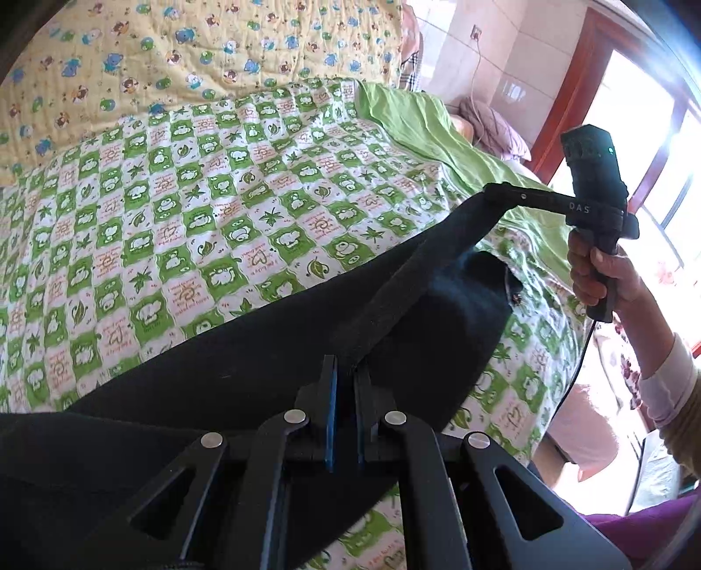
camera to the spot at pixel [287, 170] distance pls
(Unit: cm) No need to be exact.
Answer:
35
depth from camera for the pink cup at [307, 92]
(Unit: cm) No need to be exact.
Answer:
Not in the image
which one closer to camera, the green checked bedspread at [197, 211] or the spot at pixel [436, 211]?
Answer:
green checked bedspread at [197, 211]
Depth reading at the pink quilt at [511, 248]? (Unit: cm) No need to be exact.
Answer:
No pink quilt visible
Give the pixel coordinates of the black pants.
Answer:
[246, 382]
